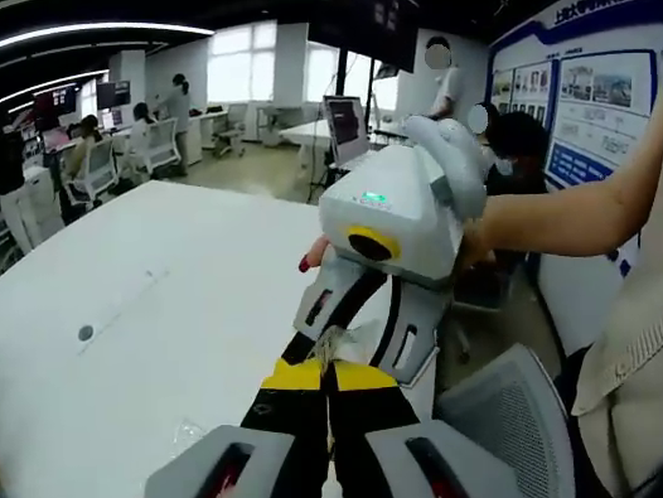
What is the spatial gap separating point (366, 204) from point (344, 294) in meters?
0.074

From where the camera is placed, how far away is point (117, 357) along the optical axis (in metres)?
0.314

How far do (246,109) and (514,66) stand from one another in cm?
440.1

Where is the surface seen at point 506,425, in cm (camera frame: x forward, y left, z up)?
(20.8, -20.2, -20.7)

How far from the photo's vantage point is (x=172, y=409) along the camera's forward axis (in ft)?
0.902

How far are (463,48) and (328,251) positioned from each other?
4833 millimetres

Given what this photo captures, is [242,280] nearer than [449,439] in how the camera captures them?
No

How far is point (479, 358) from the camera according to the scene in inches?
49.21

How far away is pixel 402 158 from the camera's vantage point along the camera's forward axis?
12.0 cm

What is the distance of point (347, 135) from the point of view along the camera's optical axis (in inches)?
36.12

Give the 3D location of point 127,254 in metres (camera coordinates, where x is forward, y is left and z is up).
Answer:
(0.548, 0.528, -0.020)

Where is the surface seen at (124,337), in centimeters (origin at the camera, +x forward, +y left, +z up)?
(35.2, 36.8, -16.4)

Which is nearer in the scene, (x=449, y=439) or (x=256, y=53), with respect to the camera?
(x=449, y=439)

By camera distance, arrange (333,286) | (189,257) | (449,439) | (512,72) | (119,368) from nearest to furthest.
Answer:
(449,439)
(333,286)
(119,368)
(189,257)
(512,72)

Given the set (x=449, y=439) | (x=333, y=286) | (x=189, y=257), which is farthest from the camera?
(x=189, y=257)

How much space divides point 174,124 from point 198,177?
927 mm

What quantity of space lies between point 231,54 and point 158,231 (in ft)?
17.606

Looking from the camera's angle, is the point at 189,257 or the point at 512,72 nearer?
the point at 189,257

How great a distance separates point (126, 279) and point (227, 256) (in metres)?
0.257

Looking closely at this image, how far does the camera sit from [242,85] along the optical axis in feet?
14.305

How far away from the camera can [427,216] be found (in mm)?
105

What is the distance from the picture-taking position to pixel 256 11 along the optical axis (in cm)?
327.3

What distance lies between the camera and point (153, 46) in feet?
12.680
